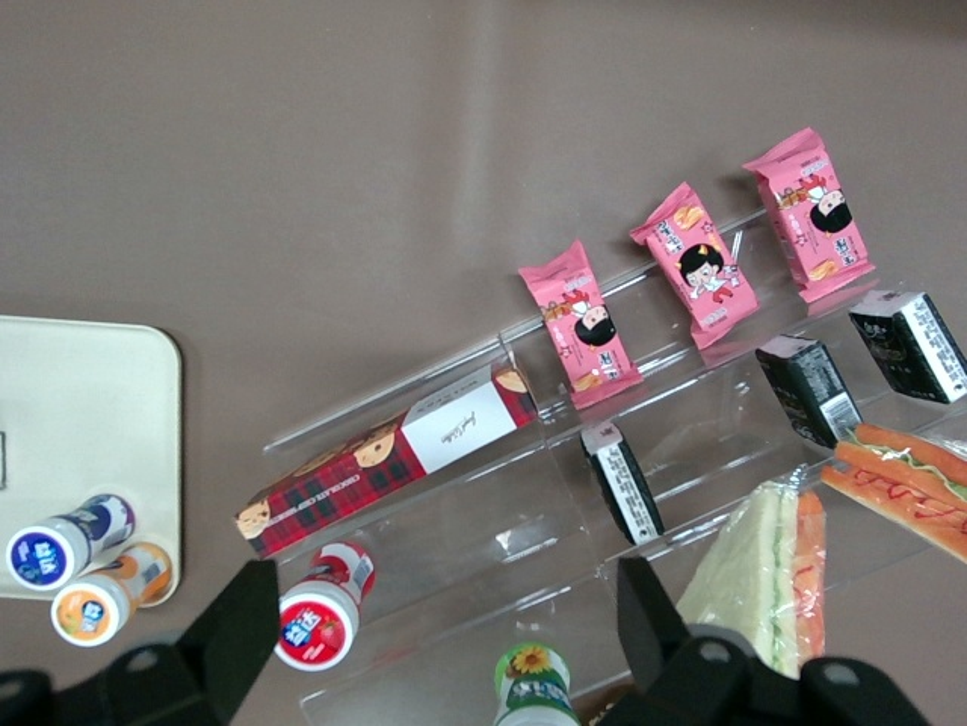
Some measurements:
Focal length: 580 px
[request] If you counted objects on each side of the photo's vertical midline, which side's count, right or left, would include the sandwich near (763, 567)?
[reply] right
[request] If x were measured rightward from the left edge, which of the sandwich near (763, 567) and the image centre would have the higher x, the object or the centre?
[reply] the object
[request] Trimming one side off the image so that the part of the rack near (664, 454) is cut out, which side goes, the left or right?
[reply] right
